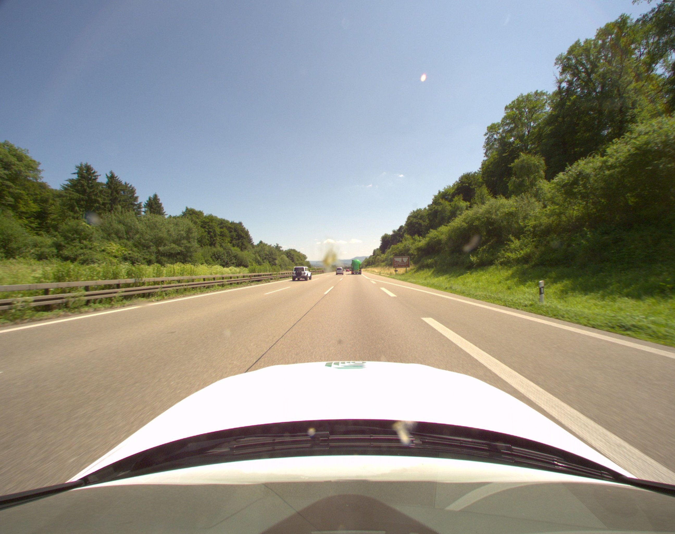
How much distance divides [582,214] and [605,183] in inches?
133

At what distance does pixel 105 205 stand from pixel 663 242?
83.3 metres

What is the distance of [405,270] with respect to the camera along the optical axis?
156ft

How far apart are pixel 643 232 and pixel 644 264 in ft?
5.47

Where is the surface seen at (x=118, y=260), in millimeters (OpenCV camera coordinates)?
(-37869, -862, 42694)

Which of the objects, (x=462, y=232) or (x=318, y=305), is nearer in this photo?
(x=318, y=305)

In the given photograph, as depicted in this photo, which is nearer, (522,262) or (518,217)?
(522,262)

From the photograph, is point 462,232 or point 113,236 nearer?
point 462,232

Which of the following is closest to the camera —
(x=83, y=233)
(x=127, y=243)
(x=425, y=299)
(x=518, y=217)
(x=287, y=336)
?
(x=287, y=336)

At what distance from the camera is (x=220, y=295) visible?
15.6m

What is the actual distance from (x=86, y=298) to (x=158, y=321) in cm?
434

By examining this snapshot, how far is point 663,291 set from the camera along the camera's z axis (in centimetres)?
805

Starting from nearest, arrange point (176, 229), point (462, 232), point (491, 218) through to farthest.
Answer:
point (491, 218)
point (462, 232)
point (176, 229)

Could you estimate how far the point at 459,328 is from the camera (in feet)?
20.4

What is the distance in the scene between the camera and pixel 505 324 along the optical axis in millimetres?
6483

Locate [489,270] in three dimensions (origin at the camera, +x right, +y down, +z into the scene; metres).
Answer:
(11.60, 0.36, 19.86)

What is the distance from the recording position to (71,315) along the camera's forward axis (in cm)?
878

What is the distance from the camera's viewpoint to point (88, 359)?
4355mm

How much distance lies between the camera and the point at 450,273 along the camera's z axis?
26.2 m

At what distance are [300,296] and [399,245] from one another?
65.9 m

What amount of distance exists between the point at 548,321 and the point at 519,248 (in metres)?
14.6

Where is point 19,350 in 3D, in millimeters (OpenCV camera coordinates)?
(-6381, 1653, 4989)

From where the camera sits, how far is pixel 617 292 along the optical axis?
29.6 ft
